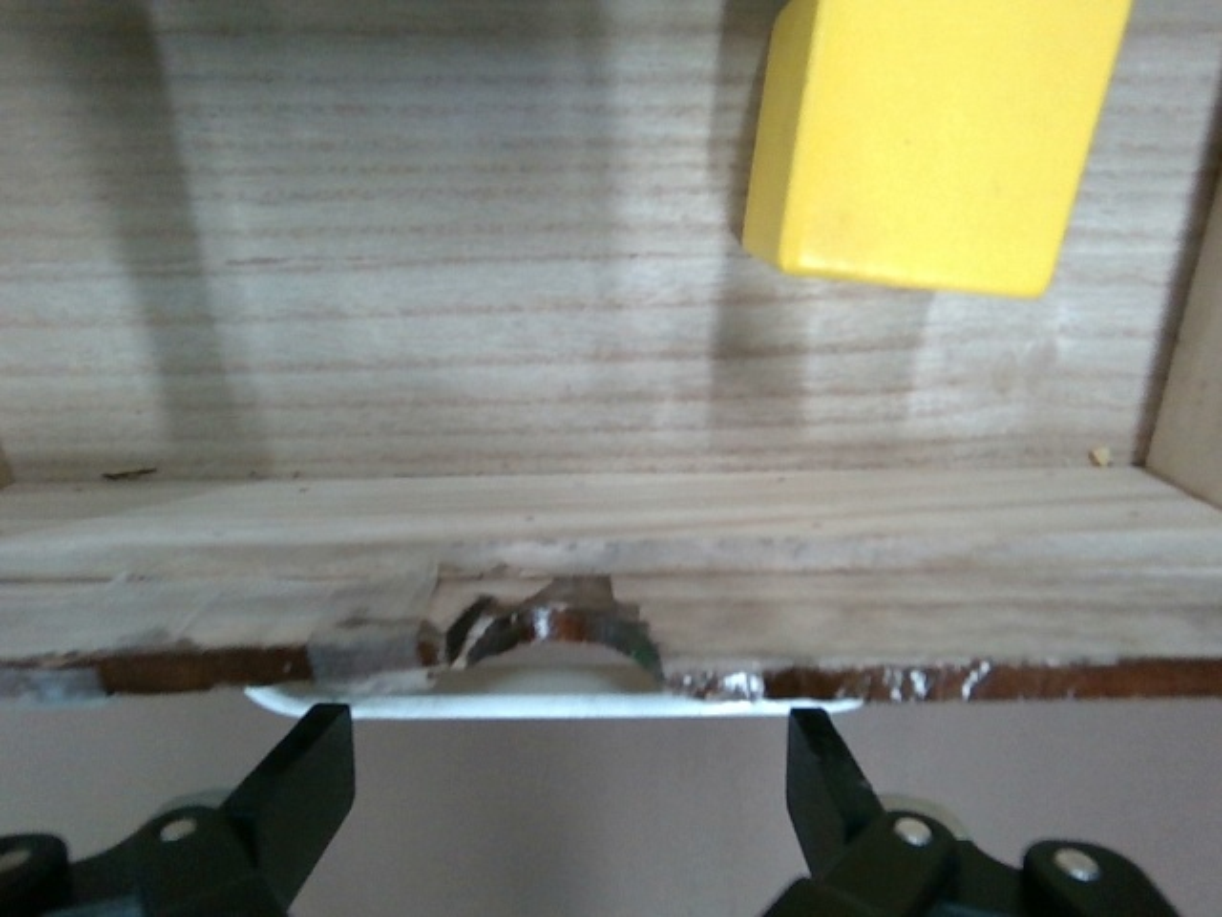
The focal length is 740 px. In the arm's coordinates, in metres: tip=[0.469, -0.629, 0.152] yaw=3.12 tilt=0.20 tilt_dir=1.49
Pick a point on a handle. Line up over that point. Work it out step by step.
Handle: at (554, 703)
Where the gripper would land: (574, 707)
Error right in the image ≈ -0.004 m
Error up in the image ≈ 0.001 m
Image right, in the arm's axes = (cos(yaw), sin(yaw)) = (cos(3.12), sin(3.12)) = (-1.000, 0.022)
Image up, in the arm's axes = (-sin(yaw), cos(yaw)) = (-0.022, -1.000)
Move = error right * image right + error up * image up = -0.004 * (-1.000, 0.022) + 0.001 * (-0.022, -1.000) = (0.004, -0.001) m
Goal = tip + move = (0.469, -0.629) + (0.004, -0.001) = (0.473, -0.630) m
Length of the move = sqrt(0.004^2 + (-0.001)^2) = 0.004 m
Lined up to begin with (within 0.02 m)? 0.004 < 0.02, so yes
